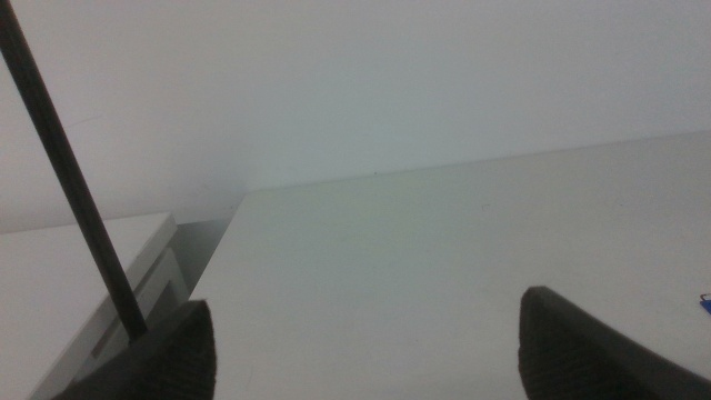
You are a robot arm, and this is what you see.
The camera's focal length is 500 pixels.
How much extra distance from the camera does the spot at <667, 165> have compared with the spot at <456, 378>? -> Roughly 22.7 centimeters.
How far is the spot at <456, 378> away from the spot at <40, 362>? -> Roughly 32.6 centimeters.
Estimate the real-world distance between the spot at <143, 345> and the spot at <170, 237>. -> Roughly 59.4 centimeters.
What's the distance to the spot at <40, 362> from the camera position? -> Roughly 40.1 centimeters.
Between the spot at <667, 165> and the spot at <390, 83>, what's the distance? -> Roughly 32.2 centimeters.
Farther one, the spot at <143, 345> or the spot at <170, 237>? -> The spot at <170, 237>.
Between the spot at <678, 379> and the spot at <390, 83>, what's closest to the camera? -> The spot at <678, 379>.
